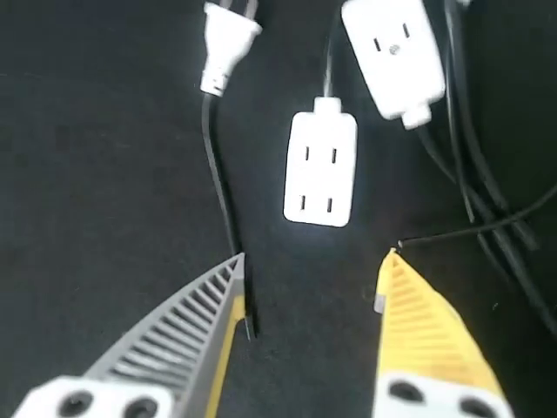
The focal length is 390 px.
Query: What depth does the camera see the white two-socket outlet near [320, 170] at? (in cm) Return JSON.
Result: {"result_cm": 18}
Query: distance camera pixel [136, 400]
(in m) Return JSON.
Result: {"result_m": 0.07}
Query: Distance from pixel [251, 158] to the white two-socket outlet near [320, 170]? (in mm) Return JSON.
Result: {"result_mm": 42}
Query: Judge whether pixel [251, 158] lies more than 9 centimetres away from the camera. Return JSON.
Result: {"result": true}
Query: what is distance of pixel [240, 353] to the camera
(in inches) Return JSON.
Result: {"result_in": 8}
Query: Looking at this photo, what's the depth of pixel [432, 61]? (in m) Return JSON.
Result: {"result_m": 0.16}
